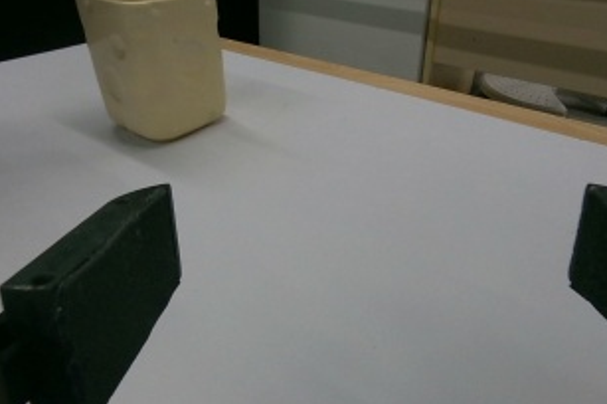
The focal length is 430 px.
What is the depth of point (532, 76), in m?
1.364
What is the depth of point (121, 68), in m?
0.313
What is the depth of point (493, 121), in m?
0.394
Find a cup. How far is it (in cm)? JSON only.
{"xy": [149, 20], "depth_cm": 29.4}
